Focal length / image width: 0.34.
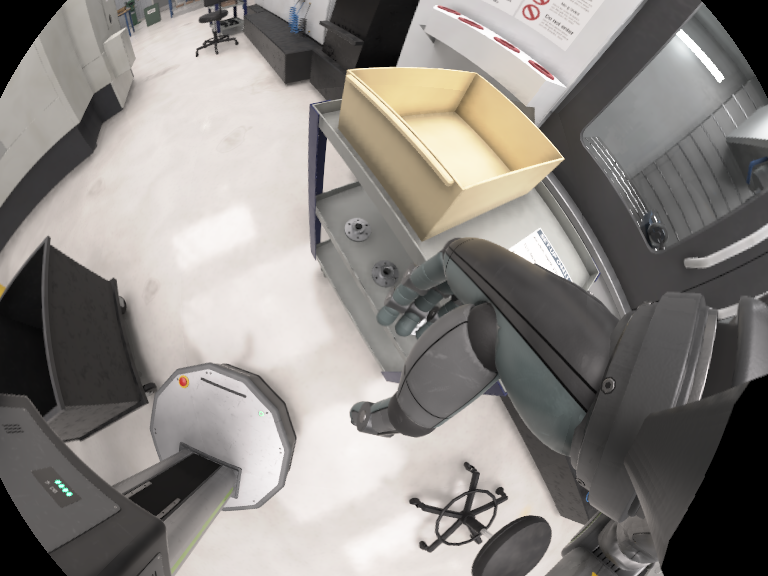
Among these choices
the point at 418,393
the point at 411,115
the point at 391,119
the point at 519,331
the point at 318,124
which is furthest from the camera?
the point at 411,115

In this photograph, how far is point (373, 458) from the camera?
0.993 m

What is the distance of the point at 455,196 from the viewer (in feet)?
0.972

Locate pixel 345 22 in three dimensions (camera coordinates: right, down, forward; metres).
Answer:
(-0.250, -1.721, 1.023)

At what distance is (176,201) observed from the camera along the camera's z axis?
3.662ft

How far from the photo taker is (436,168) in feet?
0.939

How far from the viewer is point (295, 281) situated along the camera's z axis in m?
1.162

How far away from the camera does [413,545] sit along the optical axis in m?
0.858

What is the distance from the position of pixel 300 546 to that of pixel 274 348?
1.029 meters

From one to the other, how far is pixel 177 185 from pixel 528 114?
5.902 feet

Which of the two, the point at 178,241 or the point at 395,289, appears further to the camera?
the point at 178,241

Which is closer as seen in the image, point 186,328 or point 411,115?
point 411,115

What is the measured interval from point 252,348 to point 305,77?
7.070ft

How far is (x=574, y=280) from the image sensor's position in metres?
0.486

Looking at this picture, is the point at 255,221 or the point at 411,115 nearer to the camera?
the point at 411,115

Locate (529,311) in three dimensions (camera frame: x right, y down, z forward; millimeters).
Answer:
(43, 7, 68)

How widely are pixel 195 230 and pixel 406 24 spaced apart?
5.742 ft

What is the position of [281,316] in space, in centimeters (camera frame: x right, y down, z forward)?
(-46.3, 12.9, 109.9)

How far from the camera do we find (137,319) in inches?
34.93

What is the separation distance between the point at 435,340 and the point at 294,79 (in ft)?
8.017

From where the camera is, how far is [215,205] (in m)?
1.171

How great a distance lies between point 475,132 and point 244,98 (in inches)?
78.44

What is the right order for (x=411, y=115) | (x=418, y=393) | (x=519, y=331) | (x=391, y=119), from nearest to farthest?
(x=519, y=331) < (x=418, y=393) < (x=391, y=119) < (x=411, y=115)
